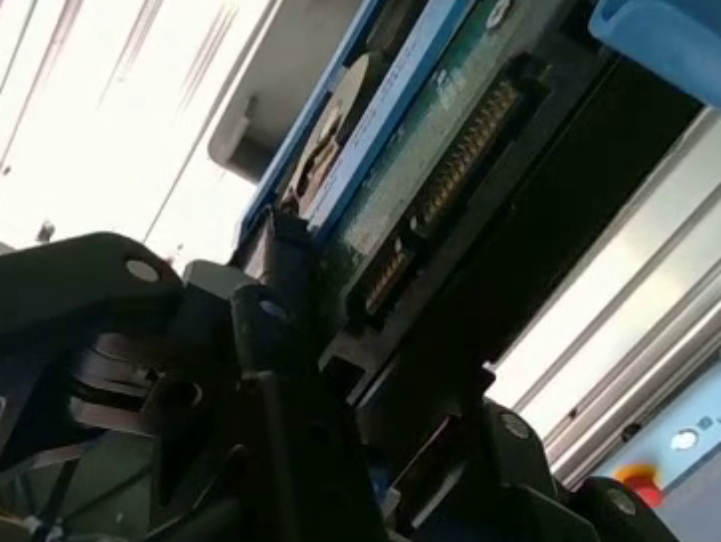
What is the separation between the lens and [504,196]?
0.372 ft

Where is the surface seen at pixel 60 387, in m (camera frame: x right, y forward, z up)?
(-0.039, 0.099, -0.015)

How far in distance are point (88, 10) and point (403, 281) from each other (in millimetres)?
413

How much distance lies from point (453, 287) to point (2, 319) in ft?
0.21

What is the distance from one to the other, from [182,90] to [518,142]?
40.9 cm

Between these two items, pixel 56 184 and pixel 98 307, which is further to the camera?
pixel 56 184

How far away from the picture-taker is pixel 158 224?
1.729ft

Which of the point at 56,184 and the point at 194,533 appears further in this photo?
the point at 56,184

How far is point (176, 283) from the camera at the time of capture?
0.362ft

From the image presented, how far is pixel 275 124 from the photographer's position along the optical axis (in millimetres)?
487

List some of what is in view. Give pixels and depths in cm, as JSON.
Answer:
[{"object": "disk", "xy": [435, 200], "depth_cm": 11.8}, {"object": "blue bracket", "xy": [664, 0], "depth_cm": 10.0}]

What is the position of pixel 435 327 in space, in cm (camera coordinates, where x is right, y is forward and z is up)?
(1.1, 12.1, -0.9)

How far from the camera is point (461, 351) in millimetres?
123

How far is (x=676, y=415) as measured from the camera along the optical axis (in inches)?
22.07

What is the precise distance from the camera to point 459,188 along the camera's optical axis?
11.5cm

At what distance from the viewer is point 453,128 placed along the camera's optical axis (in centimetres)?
12.1

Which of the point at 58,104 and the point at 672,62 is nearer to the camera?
the point at 672,62
